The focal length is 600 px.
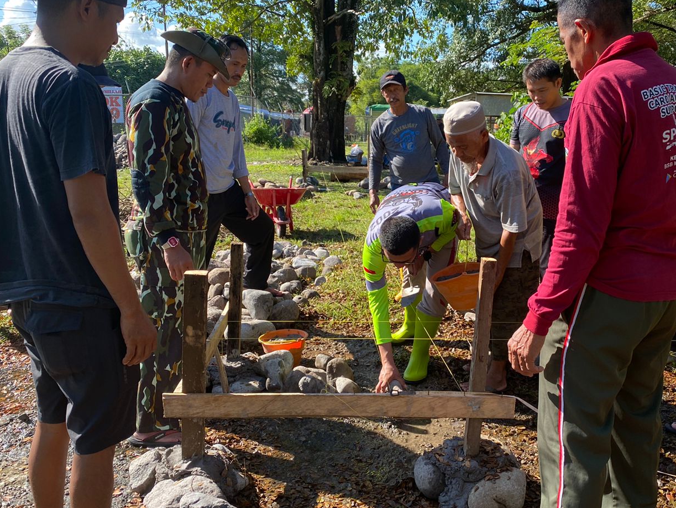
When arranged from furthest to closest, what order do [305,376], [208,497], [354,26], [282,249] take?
[354,26] > [282,249] > [305,376] > [208,497]

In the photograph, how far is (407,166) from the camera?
5393mm

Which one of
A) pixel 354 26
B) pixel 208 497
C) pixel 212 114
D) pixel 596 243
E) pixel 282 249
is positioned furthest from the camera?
pixel 354 26

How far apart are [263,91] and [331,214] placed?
50.6 m

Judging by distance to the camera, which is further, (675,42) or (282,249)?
(675,42)

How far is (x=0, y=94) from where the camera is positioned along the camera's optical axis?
1925mm

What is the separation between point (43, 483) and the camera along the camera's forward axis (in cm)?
215

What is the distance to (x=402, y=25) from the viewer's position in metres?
15.2

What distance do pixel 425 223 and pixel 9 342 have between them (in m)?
3.60

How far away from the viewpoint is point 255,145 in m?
27.5

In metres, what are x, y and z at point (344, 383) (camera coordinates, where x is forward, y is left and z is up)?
(3.67, -0.04, -0.80)

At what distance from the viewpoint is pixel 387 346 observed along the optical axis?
310 centimetres

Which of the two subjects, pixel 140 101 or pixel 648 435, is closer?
pixel 648 435

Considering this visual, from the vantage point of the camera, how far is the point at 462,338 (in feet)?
15.8

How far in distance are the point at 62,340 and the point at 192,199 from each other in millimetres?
1384

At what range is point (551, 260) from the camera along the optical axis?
6.28 feet

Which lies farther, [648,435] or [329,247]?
[329,247]

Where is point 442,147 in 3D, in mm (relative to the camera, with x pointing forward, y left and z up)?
(5533, -976, 990)

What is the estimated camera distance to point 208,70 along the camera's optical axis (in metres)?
3.09

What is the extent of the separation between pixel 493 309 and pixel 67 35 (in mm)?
2880

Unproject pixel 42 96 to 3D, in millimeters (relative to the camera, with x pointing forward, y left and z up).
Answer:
(1812, 867, 464)

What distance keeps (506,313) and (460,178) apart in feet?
3.07

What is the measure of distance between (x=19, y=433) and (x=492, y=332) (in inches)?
116
